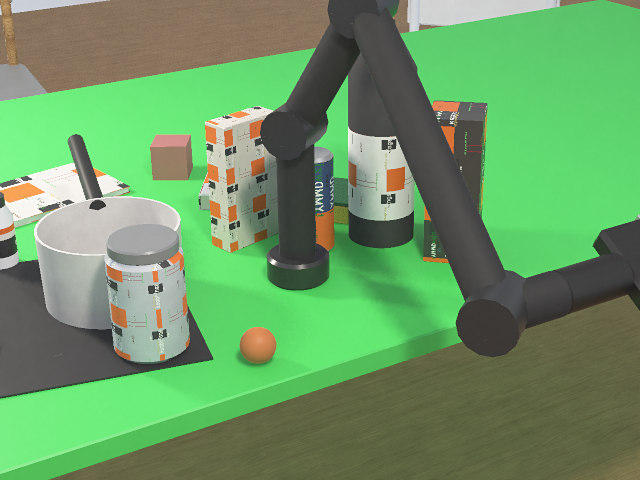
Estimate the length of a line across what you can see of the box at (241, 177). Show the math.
Physical span ≈ 17.8 cm
Opposite edges: (238, 112), (246, 246)
Span in the image = √((246 − 238)² + (246 − 112)²) = 134 px
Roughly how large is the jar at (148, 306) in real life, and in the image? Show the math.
Physical span ≈ 15.0 cm
Opposite edges: (140, 224), (155, 362)
Span in the image = √((155 − 140)² + (362 − 224)²) = 139 px
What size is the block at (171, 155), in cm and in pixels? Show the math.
Physical span ≈ 6.9 cm
Opposite edges: (171, 135), (171, 179)
Span in the image = 179 − 135 = 44 px
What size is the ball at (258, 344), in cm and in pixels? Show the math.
Physical span ≈ 3.8 cm
Opposite edges: (258, 327), (258, 363)
Span in the image = 363 − 327 = 36 px
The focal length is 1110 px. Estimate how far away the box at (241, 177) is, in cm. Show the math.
Depth = focal length × physical span / span in the image = 1110 × 17.8 / 134 = 147.4 cm
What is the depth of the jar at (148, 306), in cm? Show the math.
Depth = focal length × physical span / span in the image = 1110 × 15.0 / 139 = 119.8 cm
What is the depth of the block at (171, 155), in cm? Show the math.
Depth = focal length × physical span / span in the image = 1110 × 6.9 / 44 = 174.1 cm
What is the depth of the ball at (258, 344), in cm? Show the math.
Depth = focal length × physical span / span in the image = 1110 × 3.8 / 36 = 117.2 cm
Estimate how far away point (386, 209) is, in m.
1.434
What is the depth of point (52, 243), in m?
1.343
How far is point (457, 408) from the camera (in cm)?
232.6
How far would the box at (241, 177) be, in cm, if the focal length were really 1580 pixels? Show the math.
Depth = focal length × physical span / span in the image = 1580 × 17.8 / 134 = 209.9 cm
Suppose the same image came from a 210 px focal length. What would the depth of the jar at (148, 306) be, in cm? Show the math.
Depth = focal length × physical span / span in the image = 210 × 15.0 / 139 = 22.7 cm
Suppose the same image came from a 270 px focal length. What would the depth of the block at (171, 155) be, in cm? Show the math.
Depth = focal length × physical span / span in the image = 270 × 6.9 / 44 = 42.3 cm
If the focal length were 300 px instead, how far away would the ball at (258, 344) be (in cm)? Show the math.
Depth = focal length × physical span / span in the image = 300 × 3.8 / 36 = 31.7 cm
